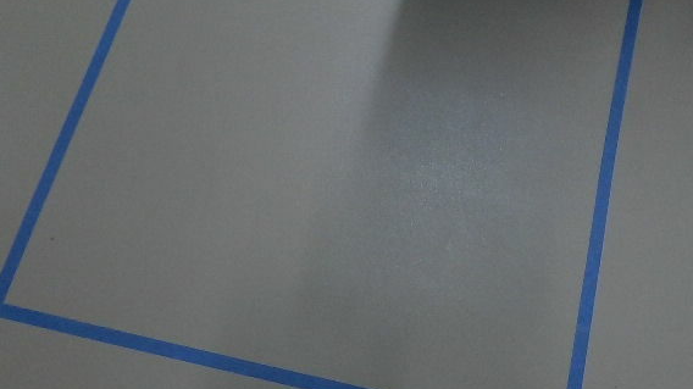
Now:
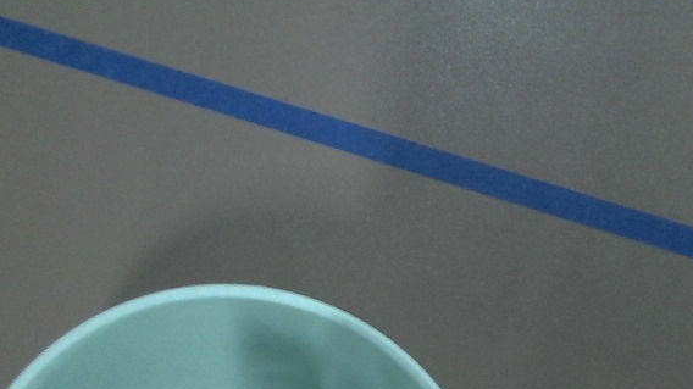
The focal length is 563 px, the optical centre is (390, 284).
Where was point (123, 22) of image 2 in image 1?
[183, 330]
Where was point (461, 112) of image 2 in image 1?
[357, 364]
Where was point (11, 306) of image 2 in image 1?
out of view
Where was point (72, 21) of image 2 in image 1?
[157, 331]
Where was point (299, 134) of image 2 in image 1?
[275, 381]
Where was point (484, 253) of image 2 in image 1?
out of view
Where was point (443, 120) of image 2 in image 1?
[348, 368]
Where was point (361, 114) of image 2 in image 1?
[306, 368]
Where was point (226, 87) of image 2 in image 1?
[236, 359]
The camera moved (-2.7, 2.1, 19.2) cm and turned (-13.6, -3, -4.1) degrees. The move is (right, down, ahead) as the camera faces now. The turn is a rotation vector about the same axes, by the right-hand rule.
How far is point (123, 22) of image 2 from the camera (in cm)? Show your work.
Same point in image 1: (183, 330)
Lens distortion: small
Without the rotation = (183, 330) rotated by (13.6, 3, 4.1) degrees = (216, 182)
Parallax in y = 182 - 22 = 160 px
Pixels from centre = 182 - 284 = -102 px
Depth = (focal length × move down - pixels from centre × move ahead) / parallax = (563 × 2.1 - (-102) × 19.2) / 160 = (1182.3 - (-1958.4)) / 160 = 3140.7 / 160 = 19.6 cm
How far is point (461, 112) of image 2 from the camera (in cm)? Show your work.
Same point in image 1: (357, 364)
Lens distortion: small
Without the rotation = (357, 364) rotated by (13.6, 3, 4.1) degrees = (386, 228)
Parallax in y = 228 - 112 = 116 px
Pixels from centre = 228 - 284 = -56 px
Depth = (focal length × move down - pixels from centre × move ahead) / parallax = (563 × 2.1 - (-56) × 19.2) / 116 = (1182.3 - (-1075.2)) / 116 = 2257.5 / 116 = 19.5 cm
